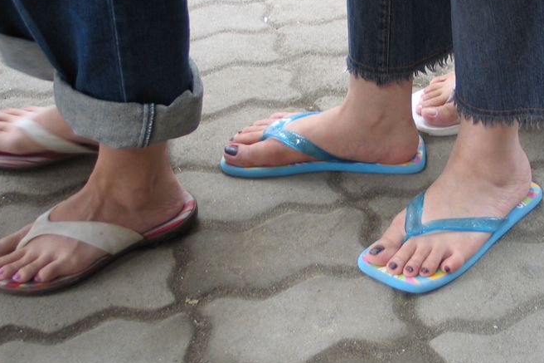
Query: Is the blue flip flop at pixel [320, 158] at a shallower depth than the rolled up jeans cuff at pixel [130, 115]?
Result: no
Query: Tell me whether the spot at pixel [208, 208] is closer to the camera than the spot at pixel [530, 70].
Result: no
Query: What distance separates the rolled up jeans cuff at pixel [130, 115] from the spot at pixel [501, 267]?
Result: 44 cm
